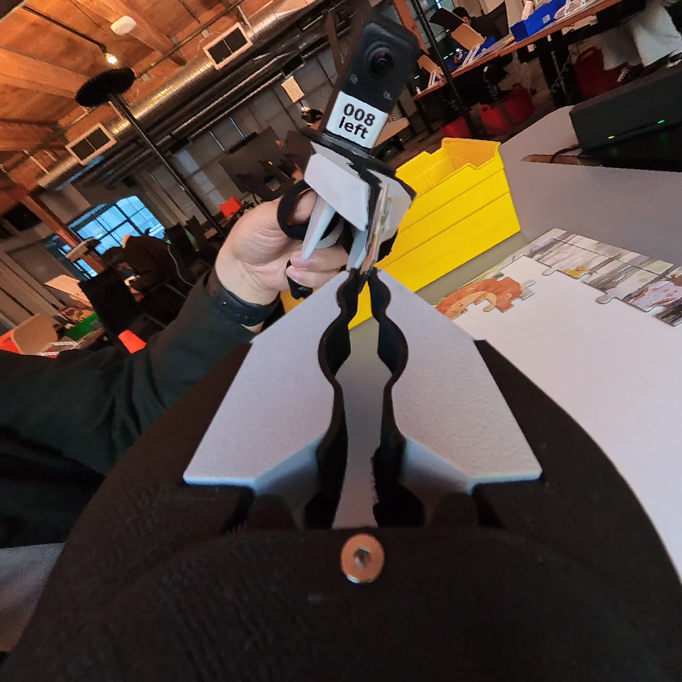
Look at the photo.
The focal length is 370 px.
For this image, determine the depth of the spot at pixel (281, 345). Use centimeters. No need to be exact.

~10 centimeters

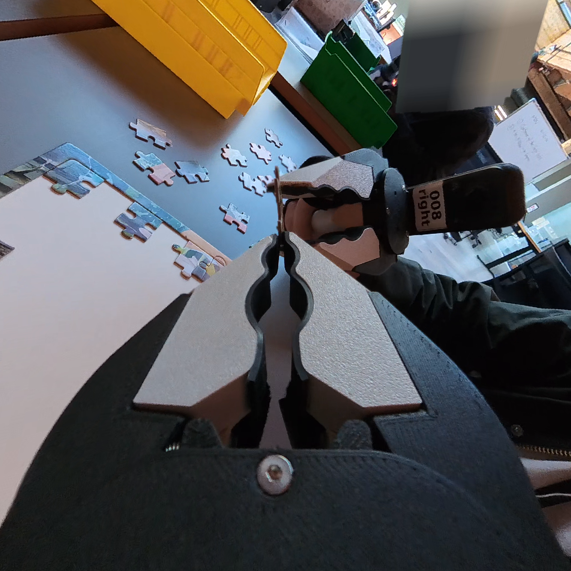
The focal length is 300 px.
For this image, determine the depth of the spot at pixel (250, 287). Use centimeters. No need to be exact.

~10 centimeters

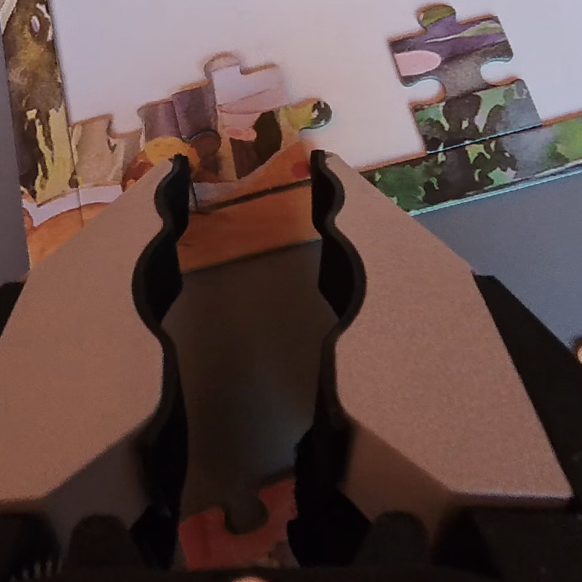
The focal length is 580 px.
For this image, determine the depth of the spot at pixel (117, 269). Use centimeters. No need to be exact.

~10 centimeters

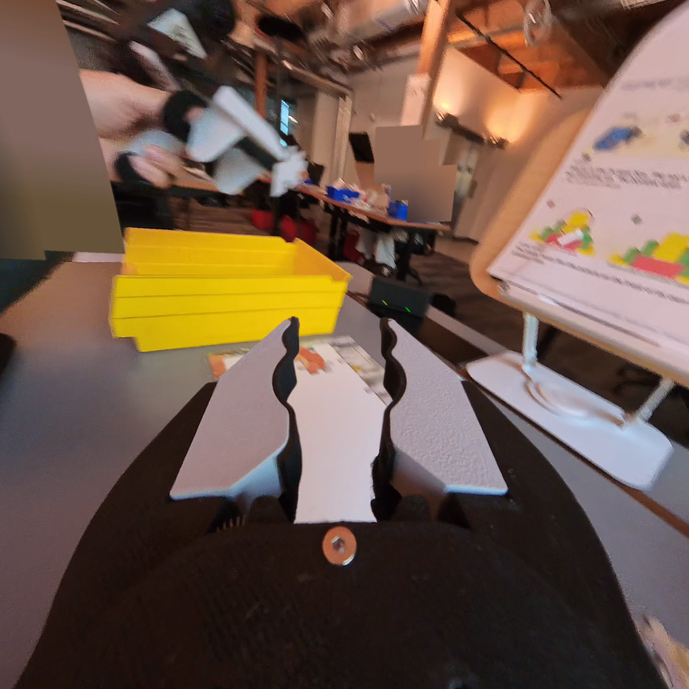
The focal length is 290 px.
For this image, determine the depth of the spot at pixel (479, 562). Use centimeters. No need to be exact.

~5 centimeters

